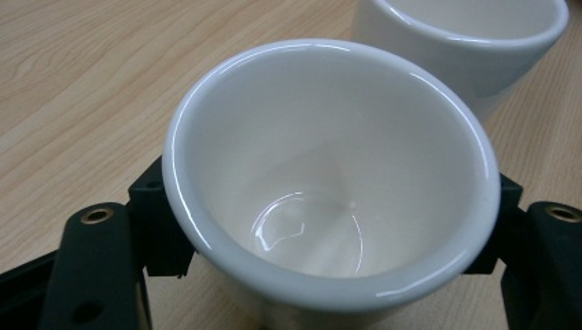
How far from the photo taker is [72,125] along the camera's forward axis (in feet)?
0.480

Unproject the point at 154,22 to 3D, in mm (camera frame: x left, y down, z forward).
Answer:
(92, -96, 200)

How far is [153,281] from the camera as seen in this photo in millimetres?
107

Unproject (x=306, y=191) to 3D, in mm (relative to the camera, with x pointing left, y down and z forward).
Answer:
(-7, 11, 115)

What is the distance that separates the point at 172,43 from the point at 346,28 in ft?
0.384

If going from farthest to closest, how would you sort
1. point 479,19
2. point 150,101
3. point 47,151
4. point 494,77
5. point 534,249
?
point 150,101 → point 47,151 → point 479,19 → point 494,77 → point 534,249

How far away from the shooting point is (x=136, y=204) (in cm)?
7.3

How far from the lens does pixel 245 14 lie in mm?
210

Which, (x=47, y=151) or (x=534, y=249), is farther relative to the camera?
(x=47, y=151)

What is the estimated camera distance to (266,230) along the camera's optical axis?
10.9cm

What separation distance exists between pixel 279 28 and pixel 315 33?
25 mm

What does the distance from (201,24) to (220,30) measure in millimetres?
16

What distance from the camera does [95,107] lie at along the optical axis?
0.154 metres

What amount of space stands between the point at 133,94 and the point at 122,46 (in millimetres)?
47

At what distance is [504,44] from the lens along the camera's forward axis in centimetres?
8.1

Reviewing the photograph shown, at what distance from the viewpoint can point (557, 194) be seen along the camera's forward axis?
0.136m

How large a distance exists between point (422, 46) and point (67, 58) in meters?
0.194

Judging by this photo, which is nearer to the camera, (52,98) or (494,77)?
(494,77)

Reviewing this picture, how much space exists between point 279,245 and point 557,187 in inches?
5.30

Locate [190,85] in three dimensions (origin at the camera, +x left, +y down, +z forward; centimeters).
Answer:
(5.6, -4.4, 16.6)

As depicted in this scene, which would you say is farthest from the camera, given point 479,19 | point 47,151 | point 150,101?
point 150,101

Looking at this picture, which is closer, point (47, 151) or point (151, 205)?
point (151, 205)

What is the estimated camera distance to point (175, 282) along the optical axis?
0.107 m
